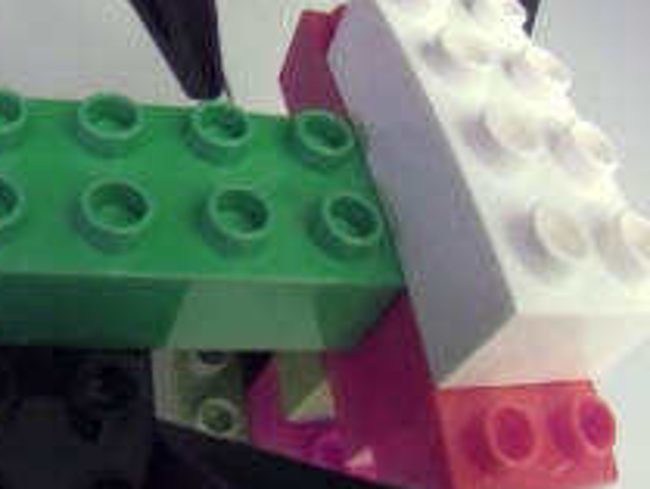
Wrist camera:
1. between pixel (334,291) and pixel (306,70) which is further from camera
pixel (306,70)
2. distance camera pixel (601,228)
9.5 cm
3. Camera distance of pixel (436,428)?
9.2 cm
4. How far apart are pixel (464,378) and pixel (601,228) in real space, point to point?
2.8 cm
5. From the camera, how far is pixel (464,378)?
9.2 cm
6. Please tell me the depth of pixel (269,325) as seen from the camera.
10.2 cm
7. What's the camera depth reading for pixel (604,216)?
9.8 cm
